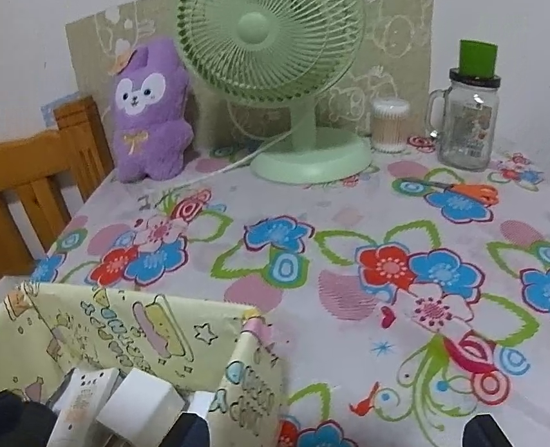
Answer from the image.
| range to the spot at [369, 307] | 11.9 in |
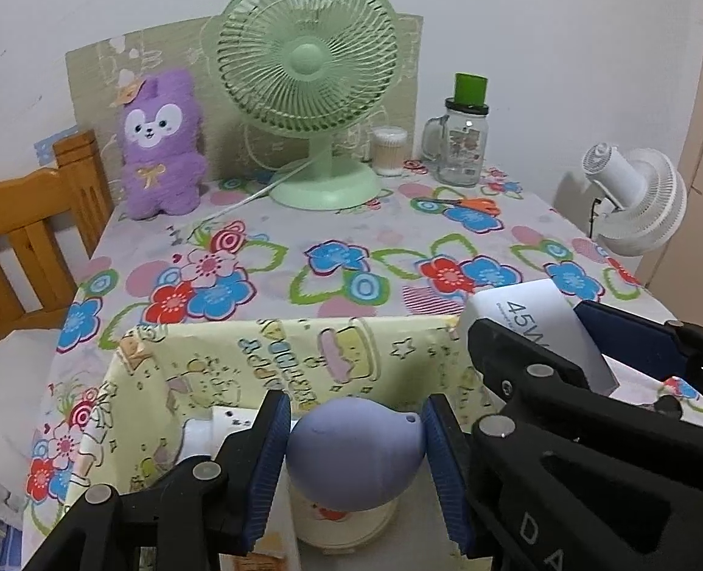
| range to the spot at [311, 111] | 15.6 in |
